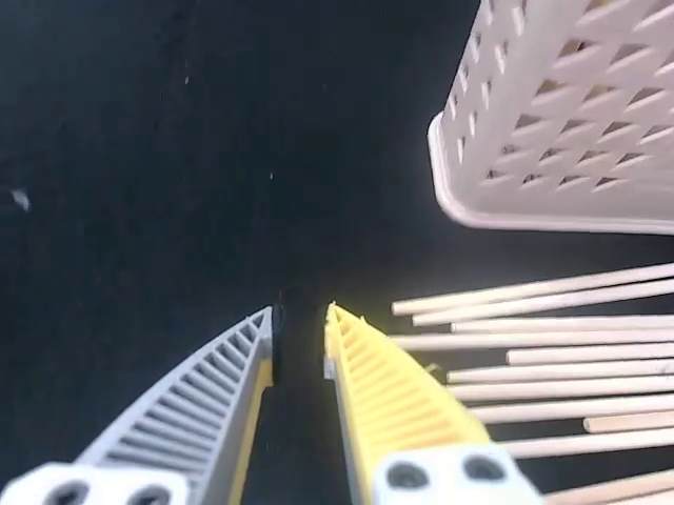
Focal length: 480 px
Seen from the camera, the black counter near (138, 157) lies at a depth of 22.5 cm.
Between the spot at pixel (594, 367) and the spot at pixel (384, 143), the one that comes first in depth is the spot at pixel (594, 367).
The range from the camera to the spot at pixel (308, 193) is 22.1 cm.
